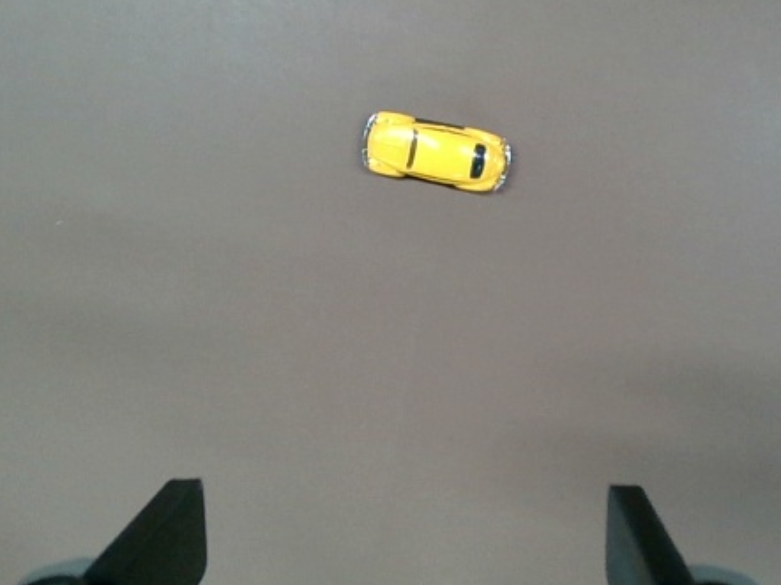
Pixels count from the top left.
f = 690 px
Do I correct left or right to get aligned with the yellow beetle car? left
Along the gripper's forward direction, how far do the fingertips have left to the yellow beetle car? about 35.9 cm
Looking through the wrist camera, do I go up or down to face the yellow beetle car head-on? up
